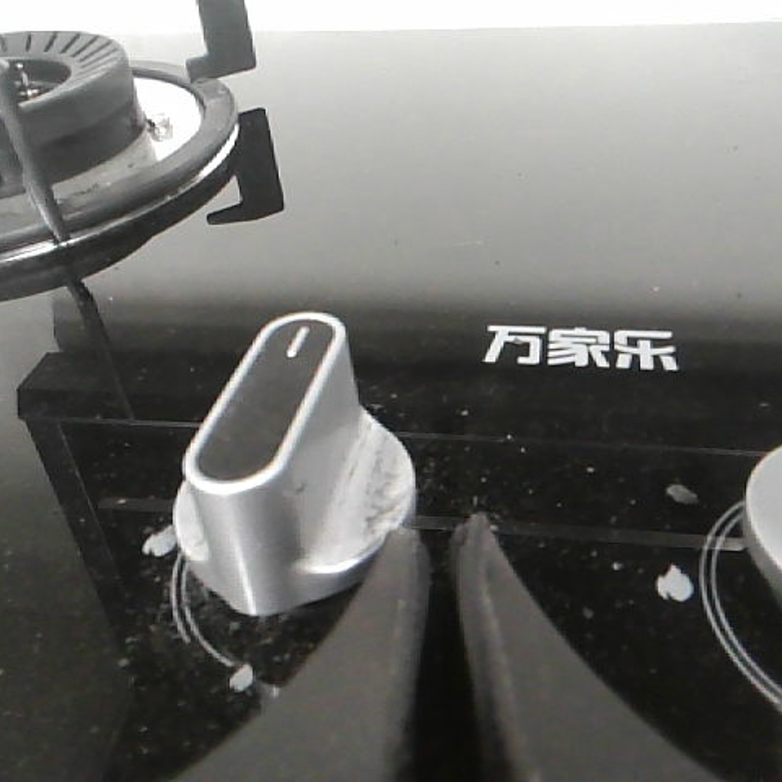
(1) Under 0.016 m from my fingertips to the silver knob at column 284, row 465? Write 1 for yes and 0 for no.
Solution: 0
